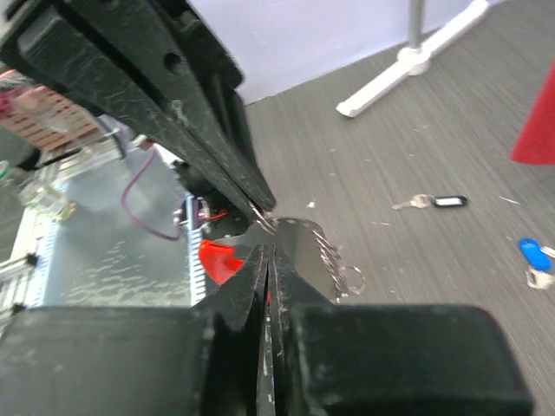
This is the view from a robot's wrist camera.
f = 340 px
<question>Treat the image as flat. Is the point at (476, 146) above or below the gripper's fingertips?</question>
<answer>Above</answer>
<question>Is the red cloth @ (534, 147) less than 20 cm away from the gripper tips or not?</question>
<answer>No</answer>
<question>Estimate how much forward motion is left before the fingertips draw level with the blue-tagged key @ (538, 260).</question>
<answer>Around 0.145 m</answer>
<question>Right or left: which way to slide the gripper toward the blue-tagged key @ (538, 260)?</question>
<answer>Right</answer>
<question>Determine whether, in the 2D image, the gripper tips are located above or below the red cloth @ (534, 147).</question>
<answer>Below</answer>
